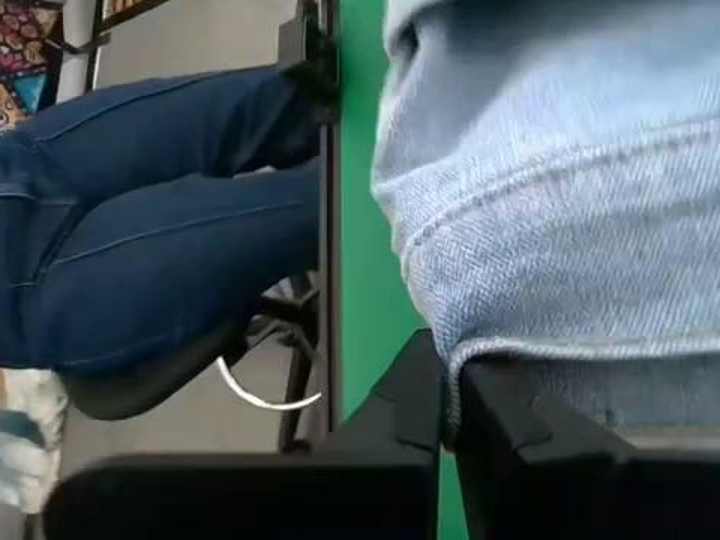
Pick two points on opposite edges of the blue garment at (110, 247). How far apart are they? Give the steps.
Physical size ≈ 35.8 cm
Opposite edges: (71, 101), (142, 362)
Apparent size = √((142 − 71)² + (362 − 101)²) = 270 px
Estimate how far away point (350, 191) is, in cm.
37.4
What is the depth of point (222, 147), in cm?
66.3
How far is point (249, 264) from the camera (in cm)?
61.0
